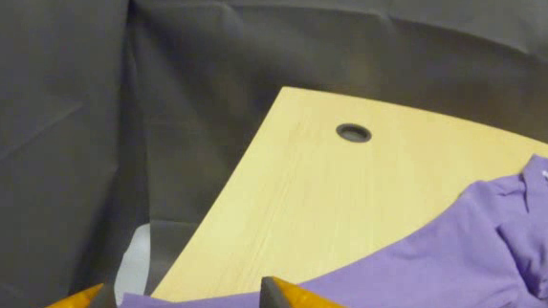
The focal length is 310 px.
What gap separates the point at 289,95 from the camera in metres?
0.65

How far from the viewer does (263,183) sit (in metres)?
0.39

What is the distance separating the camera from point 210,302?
0.716ft

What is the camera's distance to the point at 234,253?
0.29 m

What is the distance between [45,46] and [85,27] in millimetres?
134

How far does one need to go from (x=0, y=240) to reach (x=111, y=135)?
0.47 m

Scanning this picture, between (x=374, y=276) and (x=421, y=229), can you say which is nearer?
(x=374, y=276)

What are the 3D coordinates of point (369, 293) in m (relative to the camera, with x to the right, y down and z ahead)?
(0.096, 0.137, 0.243)

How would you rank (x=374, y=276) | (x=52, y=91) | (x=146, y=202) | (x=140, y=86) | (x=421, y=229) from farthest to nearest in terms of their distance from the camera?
(x=146, y=202), (x=140, y=86), (x=52, y=91), (x=421, y=229), (x=374, y=276)

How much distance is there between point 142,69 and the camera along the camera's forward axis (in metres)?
0.82

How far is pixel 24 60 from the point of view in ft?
1.52

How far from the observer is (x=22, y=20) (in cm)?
42.4

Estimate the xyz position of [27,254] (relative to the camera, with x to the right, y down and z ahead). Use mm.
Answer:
(-614, 308, 557)

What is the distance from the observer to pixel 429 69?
571 millimetres

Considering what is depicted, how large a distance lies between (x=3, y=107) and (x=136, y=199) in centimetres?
66.9

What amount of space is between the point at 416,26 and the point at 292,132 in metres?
0.38

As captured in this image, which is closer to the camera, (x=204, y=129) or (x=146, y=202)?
(x=204, y=129)

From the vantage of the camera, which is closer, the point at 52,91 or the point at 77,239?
the point at 52,91

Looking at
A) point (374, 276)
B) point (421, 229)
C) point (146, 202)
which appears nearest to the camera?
point (374, 276)

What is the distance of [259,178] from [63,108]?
554 mm

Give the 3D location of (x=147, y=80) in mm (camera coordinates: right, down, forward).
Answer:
(-369, -256, 839)

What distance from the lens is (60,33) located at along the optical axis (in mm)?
533

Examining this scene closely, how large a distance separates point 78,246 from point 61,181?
0.27m
